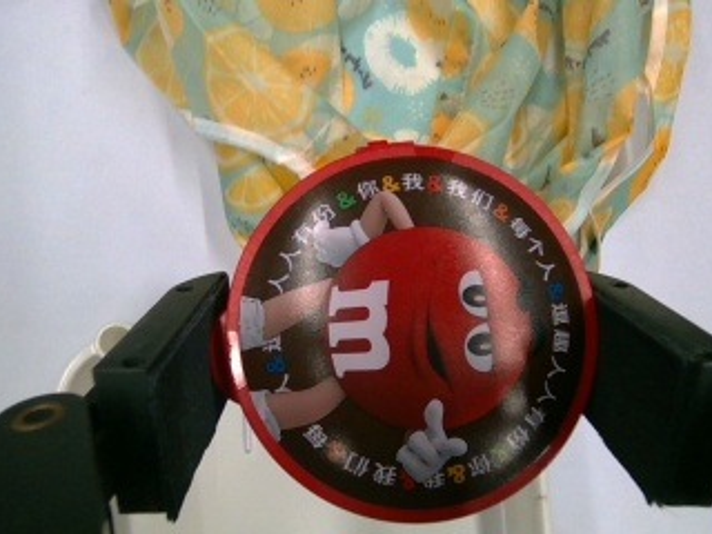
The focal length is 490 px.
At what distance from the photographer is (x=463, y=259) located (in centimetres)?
8.2

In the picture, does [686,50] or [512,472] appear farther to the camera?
[686,50]

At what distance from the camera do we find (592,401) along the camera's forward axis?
0.284 ft

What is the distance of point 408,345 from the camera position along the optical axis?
0.266ft

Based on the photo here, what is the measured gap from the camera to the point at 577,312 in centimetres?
8.3

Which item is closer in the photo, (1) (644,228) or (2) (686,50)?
(2) (686,50)

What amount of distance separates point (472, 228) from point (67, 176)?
0.740ft

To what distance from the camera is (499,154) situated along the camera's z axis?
0.798ft

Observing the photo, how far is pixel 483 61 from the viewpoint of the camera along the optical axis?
26.5 centimetres

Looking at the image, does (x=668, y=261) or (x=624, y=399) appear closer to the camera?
(x=624, y=399)

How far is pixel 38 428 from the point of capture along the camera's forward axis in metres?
0.059

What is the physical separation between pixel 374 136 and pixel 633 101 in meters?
0.127

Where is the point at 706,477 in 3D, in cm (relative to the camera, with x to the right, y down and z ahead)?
(5.0, 3.0, 6.9)

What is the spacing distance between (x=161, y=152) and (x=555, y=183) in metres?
0.194

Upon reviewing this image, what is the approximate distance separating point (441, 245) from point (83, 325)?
0.210 metres

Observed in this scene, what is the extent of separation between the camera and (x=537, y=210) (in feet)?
0.270

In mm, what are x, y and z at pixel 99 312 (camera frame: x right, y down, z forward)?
(-124, 22, 232)

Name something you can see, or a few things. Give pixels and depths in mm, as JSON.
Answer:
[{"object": "bag", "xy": [419, 92], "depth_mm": 263}]
